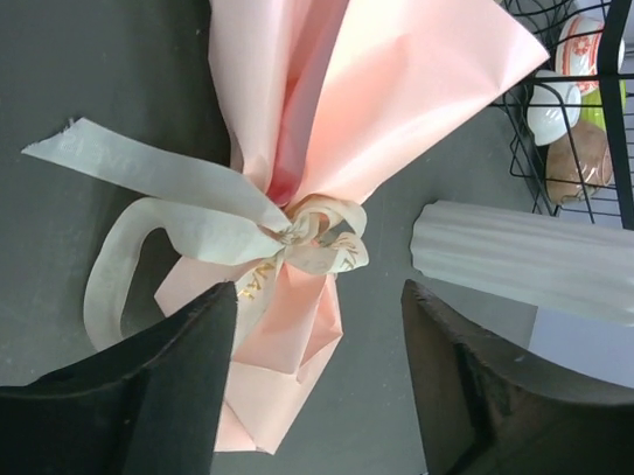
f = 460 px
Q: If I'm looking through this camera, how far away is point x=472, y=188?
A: 54.5 cm
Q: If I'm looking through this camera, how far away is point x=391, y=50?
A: 23.8 cm
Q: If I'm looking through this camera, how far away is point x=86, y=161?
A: 23.0 cm
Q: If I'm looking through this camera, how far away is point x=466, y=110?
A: 24.4 cm
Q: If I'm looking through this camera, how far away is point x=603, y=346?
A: 79.9 cm
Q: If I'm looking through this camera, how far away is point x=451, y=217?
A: 45.0 cm
